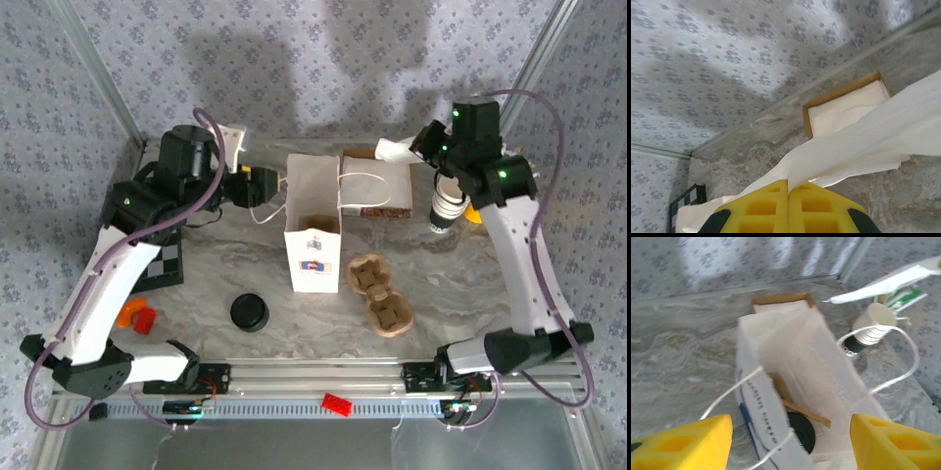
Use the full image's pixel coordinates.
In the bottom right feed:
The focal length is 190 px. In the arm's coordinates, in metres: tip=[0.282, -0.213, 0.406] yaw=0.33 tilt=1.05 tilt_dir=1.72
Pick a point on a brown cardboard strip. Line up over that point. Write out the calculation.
Brown cardboard strip: at (805, 412)
Where the gripper would land: (739, 464)
Offset right in the picture ~ 0.109 m
Offset up in the picture ~ 0.085 m
Picture right, in the arm's axes = (cos(yaw), sin(yaw)) = (cos(0.33), sin(0.33)) = (0.946, 0.324)
Picture up, in the arm's axes = (-sin(yaw), cos(yaw)) = (-0.324, 0.946)
Move = offset right * picture right + offset up * picture up = 0.109 * (0.946, 0.324) + 0.085 * (-0.324, 0.946) = (0.076, 0.116) m
Goal = tip + move = (0.282, -0.213) + (0.076, 0.116) = (0.358, -0.097) m
Length of the move = sqrt(0.076**2 + 0.116**2) = 0.139 m
Lined up to begin with (within 0.02 m)? 0.139 >= 0.02, so no
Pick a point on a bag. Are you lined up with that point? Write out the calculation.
Bag: at (824, 382)
Where the gripper would land: (739, 464)
Offset right in the picture ~ 0.112 m
Offset up in the picture ~ 0.113 m
Picture right, in the arm's axes = (cos(yaw), sin(yaw)) = (cos(0.33), sin(0.33)) = (0.946, 0.324)
Picture up, in the arm's axes = (-sin(yaw), cos(yaw)) = (-0.324, 0.946)
Move = offset right * picture right + offset up * picture up = 0.112 * (0.946, 0.324) + 0.113 * (-0.324, 0.946) = (0.069, 0.143) m
Goal = tip + move = (0.282, -0.213) + (0.069, 0.143) = (0.351, -0.070) m
Length of the move = sqrt(0.069**2 + 0.143**2) = 0.159 m
Lined up (within 0.02 m)? 0.159 >= 0.02, so no
